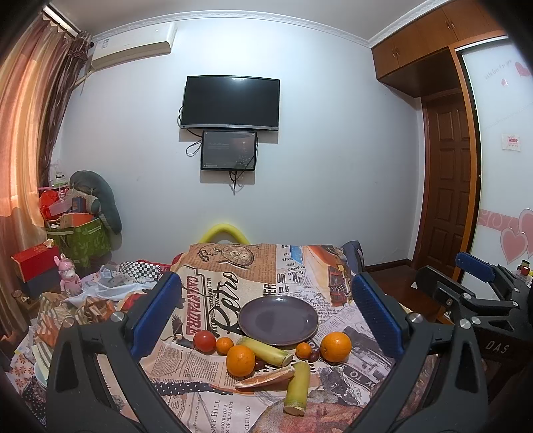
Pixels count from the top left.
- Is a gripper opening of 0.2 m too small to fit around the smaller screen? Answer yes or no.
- yes
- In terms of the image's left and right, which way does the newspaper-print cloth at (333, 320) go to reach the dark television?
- left
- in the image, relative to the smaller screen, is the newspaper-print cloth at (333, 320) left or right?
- right
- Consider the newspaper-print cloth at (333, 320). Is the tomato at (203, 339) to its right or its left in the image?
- left
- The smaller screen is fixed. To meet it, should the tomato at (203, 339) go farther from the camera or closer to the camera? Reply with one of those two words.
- farther
